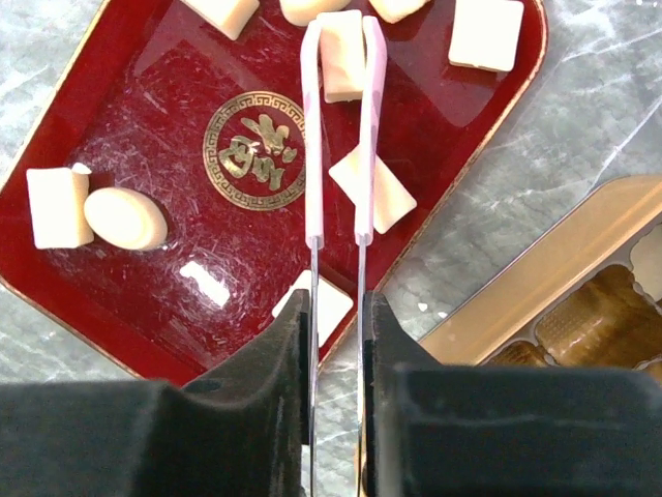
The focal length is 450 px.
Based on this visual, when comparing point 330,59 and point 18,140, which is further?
point 18,140

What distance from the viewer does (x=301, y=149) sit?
0.211m

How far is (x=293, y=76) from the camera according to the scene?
207 millimetres

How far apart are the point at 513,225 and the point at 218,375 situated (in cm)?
16.8

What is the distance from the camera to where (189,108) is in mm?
216

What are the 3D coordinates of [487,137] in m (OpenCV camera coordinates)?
(0.066, -0.046, 0.183)

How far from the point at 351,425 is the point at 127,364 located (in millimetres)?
113

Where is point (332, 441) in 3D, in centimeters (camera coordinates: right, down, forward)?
(0.1, 10.0, 23.2)

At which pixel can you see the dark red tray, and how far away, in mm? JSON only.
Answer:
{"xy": [122, 300], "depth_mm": 233}

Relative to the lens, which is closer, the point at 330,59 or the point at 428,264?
the point at 330,59

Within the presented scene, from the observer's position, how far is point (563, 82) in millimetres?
196

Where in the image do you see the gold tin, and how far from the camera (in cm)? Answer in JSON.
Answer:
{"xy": [561, 255], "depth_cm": 17.3}

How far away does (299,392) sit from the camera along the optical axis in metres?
0.086

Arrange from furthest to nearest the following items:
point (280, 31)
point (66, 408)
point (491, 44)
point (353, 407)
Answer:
point (353, 407), point (280, 31), point (491, 44), point (66, 408)

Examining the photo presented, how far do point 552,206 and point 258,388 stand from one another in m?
0.180

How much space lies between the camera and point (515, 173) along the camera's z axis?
20.4 cm

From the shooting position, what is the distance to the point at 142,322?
0.234m

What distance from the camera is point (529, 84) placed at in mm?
179

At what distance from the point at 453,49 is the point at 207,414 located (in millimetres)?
182
